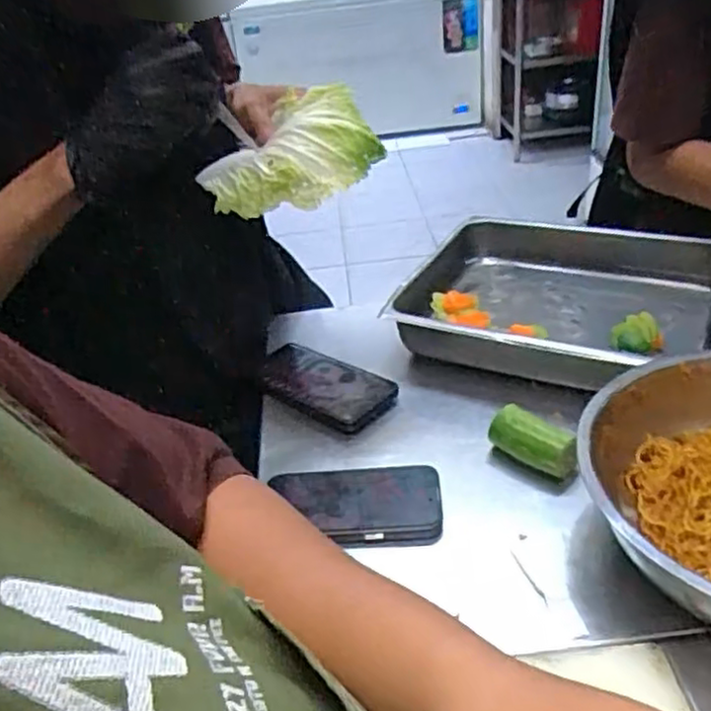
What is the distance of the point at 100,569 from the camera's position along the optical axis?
198 mm

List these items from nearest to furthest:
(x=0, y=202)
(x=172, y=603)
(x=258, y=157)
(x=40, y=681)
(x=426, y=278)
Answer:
(x=40, y=681)
(x=172, y=603)
(x=0, y=202)
(x=258, y=157)
(x=426, y=278)

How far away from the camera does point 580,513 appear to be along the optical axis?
559 millimetres

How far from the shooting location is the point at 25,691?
0.16m

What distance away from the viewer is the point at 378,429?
26.70 inches

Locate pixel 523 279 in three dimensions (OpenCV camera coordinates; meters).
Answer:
(0.202, -0.092, 0.853)

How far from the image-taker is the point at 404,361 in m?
0.77

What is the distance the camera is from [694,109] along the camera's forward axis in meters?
0.99

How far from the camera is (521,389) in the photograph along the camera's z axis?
71.5 cm

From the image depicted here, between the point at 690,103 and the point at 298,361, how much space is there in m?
0.68

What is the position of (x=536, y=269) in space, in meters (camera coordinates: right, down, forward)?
(0.220, -0.106, 0.863)

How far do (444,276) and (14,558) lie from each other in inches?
30.37

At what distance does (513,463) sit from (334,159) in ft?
1.02

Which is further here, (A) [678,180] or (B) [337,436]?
(A) [678,180]

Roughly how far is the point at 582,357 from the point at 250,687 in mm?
519

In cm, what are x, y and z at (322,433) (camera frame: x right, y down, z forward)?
(-3.2, 7.3, 67.5)

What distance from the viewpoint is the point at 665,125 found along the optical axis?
1.02 m

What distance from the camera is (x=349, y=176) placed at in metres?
0.62

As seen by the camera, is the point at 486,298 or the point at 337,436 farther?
the point at 486,298

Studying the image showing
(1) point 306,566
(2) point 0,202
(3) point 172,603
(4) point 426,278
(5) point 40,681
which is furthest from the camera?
(4) point 426,278

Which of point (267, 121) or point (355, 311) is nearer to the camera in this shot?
point (267, 121)

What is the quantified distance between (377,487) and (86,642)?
42.7 centimetres

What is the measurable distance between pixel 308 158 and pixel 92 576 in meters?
0.49
